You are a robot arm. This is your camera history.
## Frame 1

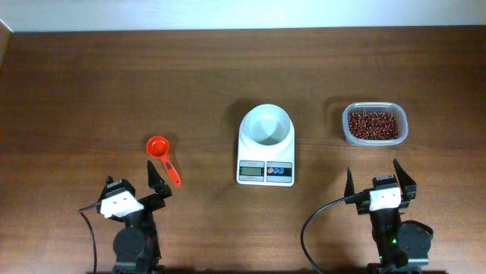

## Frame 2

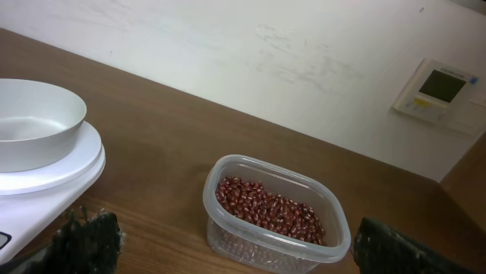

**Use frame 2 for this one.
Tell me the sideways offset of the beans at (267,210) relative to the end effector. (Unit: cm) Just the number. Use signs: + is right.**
3.0

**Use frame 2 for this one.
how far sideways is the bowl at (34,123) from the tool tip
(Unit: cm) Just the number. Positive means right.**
-24.7

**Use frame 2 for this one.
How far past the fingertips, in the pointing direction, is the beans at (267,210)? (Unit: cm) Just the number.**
15.5

